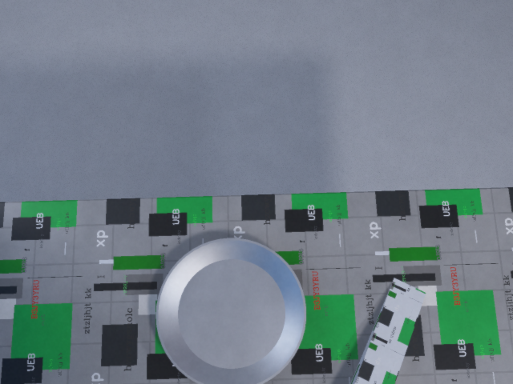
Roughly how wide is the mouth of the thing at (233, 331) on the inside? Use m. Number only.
0.177
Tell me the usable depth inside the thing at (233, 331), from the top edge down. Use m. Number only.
0.016
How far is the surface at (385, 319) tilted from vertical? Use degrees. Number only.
79
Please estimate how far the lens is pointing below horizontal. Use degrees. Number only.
76
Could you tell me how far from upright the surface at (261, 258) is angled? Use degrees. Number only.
55
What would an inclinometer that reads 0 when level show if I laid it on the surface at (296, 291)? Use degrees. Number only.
36
